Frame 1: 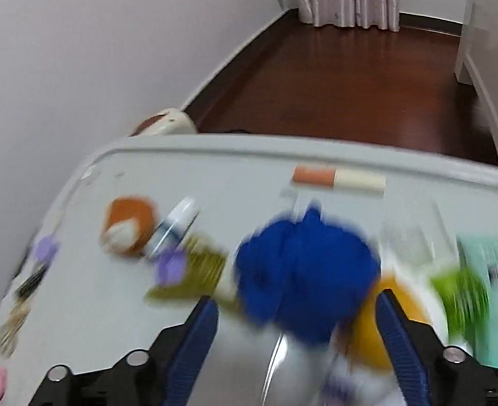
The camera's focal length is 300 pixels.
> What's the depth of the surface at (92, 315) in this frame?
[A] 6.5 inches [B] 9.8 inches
[B] 9.8 inches
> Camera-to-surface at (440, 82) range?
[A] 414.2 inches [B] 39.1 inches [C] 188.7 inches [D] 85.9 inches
[B] 39.1 inches
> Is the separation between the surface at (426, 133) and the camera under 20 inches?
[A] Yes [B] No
[B] No
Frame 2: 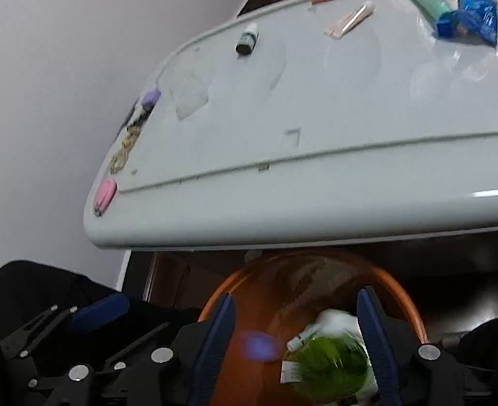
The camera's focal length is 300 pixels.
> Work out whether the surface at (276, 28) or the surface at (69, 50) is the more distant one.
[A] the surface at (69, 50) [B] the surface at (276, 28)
[A] the surface at (69, 50)
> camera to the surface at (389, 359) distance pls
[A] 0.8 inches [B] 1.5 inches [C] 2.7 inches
[C] 2.7 inches
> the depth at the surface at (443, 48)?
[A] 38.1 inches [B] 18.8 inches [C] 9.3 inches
[C] 9.3 inches
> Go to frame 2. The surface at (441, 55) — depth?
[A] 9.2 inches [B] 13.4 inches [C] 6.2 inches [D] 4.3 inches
[A] 9.2 inches
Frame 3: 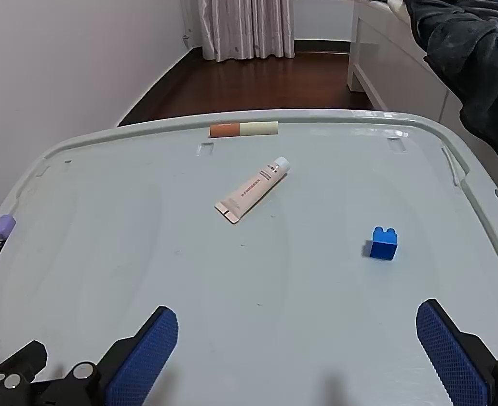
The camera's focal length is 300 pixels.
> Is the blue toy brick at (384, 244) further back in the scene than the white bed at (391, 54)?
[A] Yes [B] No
[B] No
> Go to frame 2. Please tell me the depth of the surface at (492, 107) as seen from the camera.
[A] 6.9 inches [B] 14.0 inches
[A] 6.9 inches
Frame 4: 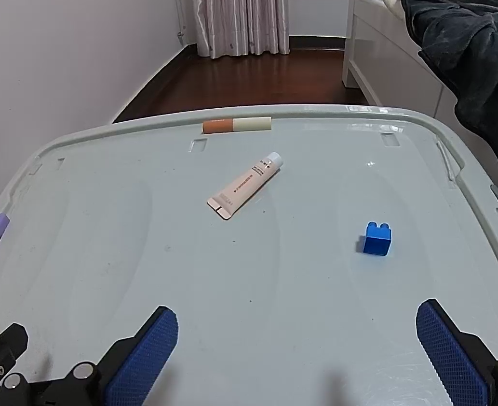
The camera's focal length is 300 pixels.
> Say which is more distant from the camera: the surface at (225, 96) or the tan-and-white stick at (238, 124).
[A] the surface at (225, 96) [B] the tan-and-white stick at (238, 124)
[A] the surface at (225, 96)
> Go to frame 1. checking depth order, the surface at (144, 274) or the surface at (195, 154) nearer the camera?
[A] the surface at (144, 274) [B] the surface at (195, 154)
[A] the surface at (144, 274)
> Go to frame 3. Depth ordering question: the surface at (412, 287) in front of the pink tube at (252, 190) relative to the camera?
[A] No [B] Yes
[B] Yes
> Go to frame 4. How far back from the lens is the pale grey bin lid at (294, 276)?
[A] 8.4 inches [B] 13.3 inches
[A] 8.4 inches
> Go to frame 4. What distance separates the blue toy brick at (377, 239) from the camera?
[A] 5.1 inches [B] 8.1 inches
[B] 8.1 inches
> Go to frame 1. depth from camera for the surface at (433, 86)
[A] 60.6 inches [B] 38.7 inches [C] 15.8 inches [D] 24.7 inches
[B] 38.7 inches
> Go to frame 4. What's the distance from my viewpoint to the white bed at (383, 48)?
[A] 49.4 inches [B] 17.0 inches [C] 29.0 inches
[C] 29.0 inches
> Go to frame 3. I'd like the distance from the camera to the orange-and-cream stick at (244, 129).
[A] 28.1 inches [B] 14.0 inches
[B] 14.0 inches
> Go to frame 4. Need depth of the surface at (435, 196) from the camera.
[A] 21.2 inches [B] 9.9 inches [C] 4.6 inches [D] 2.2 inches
[B] 9.9 inches
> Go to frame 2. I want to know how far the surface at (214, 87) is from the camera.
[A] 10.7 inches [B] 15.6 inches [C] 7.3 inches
[B] 15.6 inches
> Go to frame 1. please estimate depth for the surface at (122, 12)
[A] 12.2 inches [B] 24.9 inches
[B] 24.9 inches
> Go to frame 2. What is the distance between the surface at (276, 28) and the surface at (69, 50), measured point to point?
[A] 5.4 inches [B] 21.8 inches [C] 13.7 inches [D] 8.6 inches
[B] 21.8 inches
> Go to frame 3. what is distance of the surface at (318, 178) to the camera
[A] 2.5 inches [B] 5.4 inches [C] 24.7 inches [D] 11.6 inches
[D] 11.6 inches
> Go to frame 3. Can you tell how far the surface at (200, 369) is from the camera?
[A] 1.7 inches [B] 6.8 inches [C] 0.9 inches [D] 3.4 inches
[B] 6.8 inches
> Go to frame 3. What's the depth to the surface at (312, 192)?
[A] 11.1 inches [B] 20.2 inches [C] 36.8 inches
[A] 11.1 inches
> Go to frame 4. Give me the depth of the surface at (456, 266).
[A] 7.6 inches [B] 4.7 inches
[A] 7.6 inches
